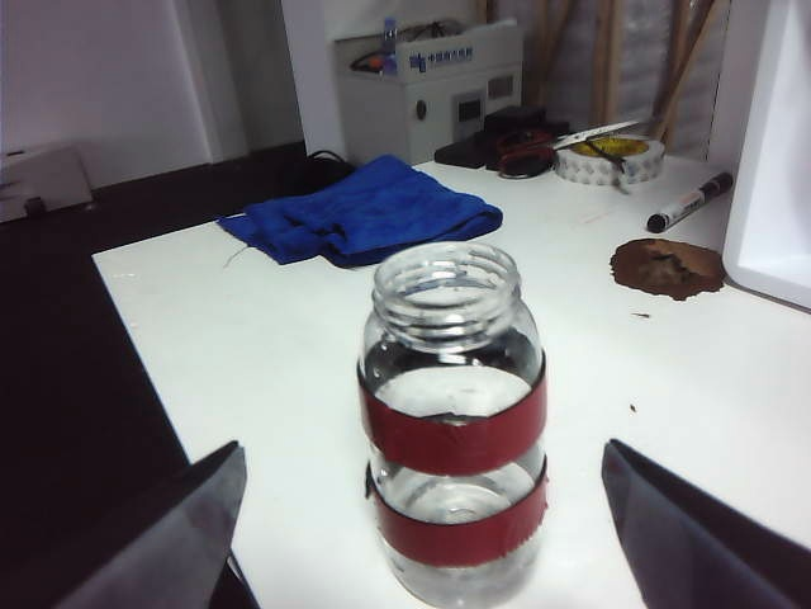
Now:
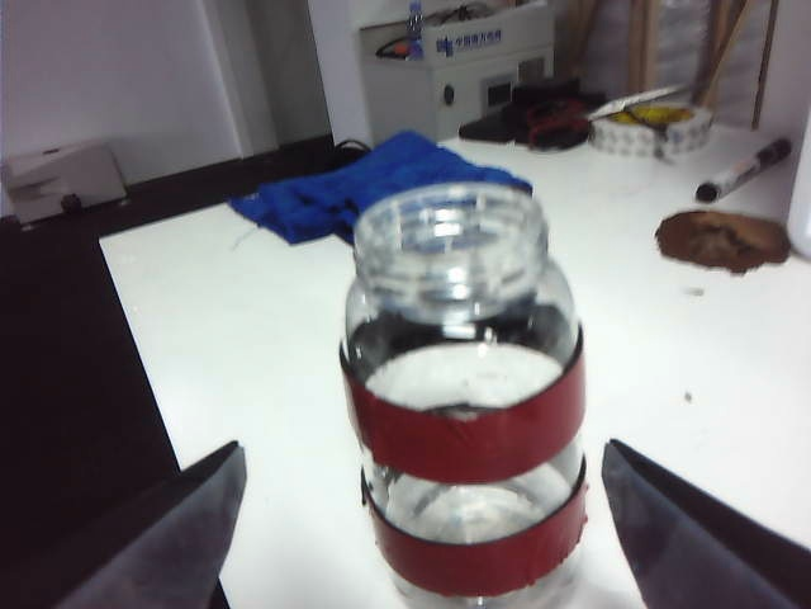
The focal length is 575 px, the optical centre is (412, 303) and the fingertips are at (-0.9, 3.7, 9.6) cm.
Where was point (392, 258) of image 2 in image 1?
[403, 302]
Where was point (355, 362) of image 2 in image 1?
[371, 379]
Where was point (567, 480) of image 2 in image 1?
[530, 475]
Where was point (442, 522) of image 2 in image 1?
[429, 510]
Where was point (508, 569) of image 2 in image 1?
[486, 545]
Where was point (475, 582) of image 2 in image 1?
[460, 556]
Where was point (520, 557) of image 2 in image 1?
[495, 536]
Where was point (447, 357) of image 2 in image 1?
[439, 376]
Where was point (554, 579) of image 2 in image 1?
[520, 554]
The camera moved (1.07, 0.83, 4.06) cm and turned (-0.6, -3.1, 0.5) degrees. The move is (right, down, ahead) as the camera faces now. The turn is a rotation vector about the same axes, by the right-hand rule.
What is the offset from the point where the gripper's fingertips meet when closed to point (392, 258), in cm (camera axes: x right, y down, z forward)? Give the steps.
Same point in image 1: (403, 302)
Lens distortion: small
Corrected for the turn = (403, 302) rotated by (0.6, 3.1, -0.5) degrees = (434, 296)
Disparity in x = 434 - 392 = 42 px
Pixels from centre = 434 - 412 = 22 px
Depth = (focal length * move right - pixels from centre * move ahead) / disparity = (575 * 1.07 - 22 * 4.06) / 42 = (615.25 - 89.32) / 42 = 525.93 / 42 = 12.5 cm
Right of the camera = (x - centre x) * depth / focal length = (392 - 412) * 12.5 / 575 = -0.4 cm
Down from the camera = (y - centre y) * depth / focal length = (258 - 303) * 12.5 / 575 = -1.0 cm
Offset = (right, down, depth) - fingertips = (-0.4, -1.0, 12.5) - (-0.9, 3.7, 9.6) = (0.5, -4.7, 2.9) cm
Between the fingers? no
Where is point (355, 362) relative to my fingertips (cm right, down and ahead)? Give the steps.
Same point in image 1: (371, 379)
Lens distortion: small
Corrected for the turn = (371, 379) rotated by (0.6, 3.1, -0.5) degrees = (403, 373)
Disparity in x = 403 - 355 = 48 px
Pixels from centre = 403 - 412 = -9 px
Depth = (focal length * move right - pixels from centre * move ahead) / disparity = (575 * 1.07 - (-9) * 4.06) / 48 = (615.25 - (-36.54)) / 48 = 651.79 / 48 = 13.6 cm
Right of the camera = (x - centre x) * depth / focal length = (355 - 412) * 13.6 / 575 = -1.3 cm
Down from the camera = (y - centre y) * depth / focal length = (362 - 303) * 13.6 / 575 = 1.4 cm
Offset = (right, down, depth) - fingertips = (-1.3, 1.4, 13.6) - (-0.9, 3.7, 9.6) = (-0.4, -2.3, 4.0) cm
Between the fingers? no
